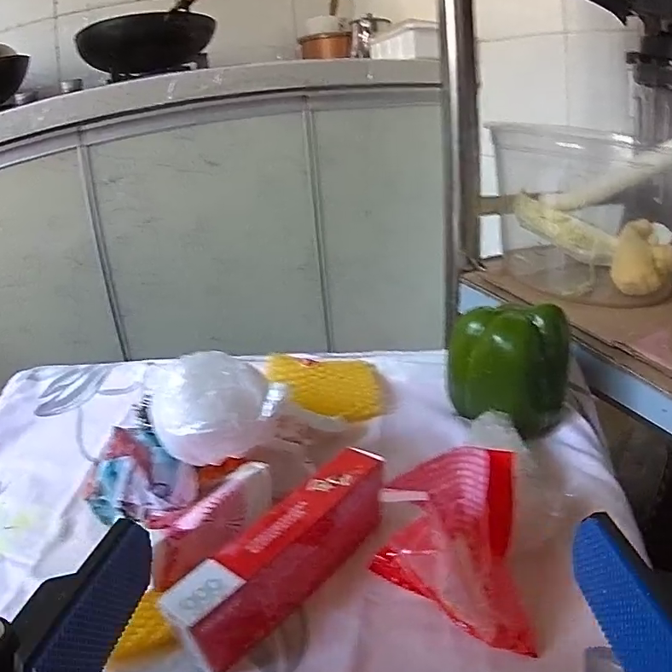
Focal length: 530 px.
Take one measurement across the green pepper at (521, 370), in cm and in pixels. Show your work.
Actual span ~ 8.3 cm
Endpoints: (447, 368), (568, 372)
Span in pixels = sqrt((568 - 447)**2 + (372 - 368)**2) = 121 px
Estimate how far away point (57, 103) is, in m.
0.645
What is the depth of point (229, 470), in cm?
28.9
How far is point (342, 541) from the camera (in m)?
0.259
